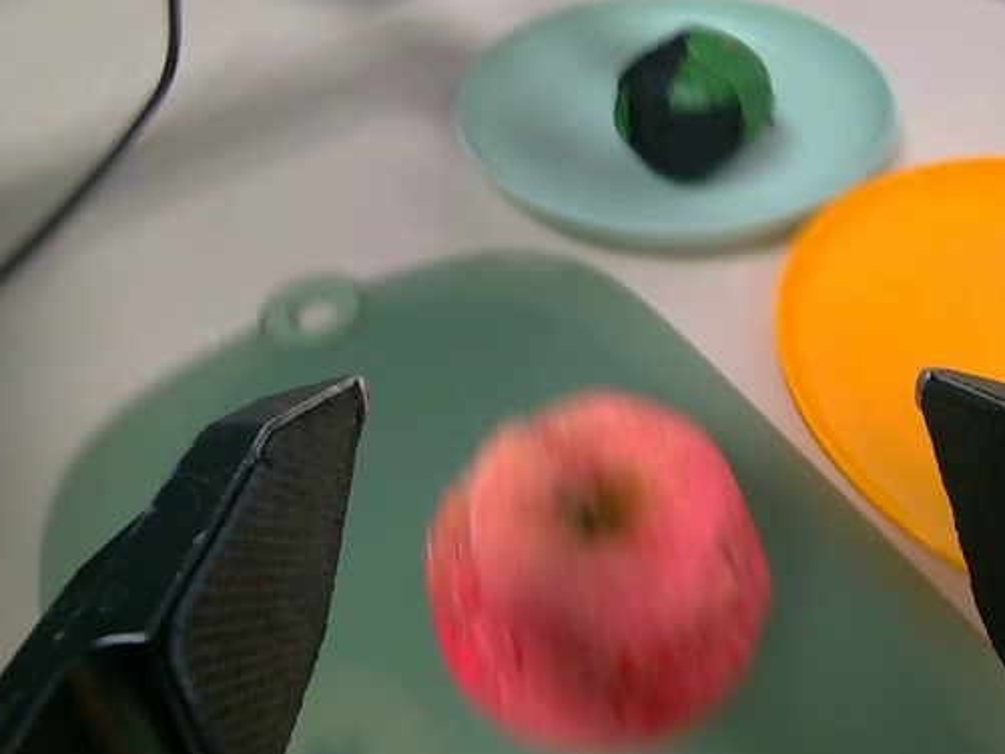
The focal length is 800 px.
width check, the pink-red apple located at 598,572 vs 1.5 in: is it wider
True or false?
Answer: true
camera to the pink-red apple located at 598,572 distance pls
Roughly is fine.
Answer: approx. 16 cm
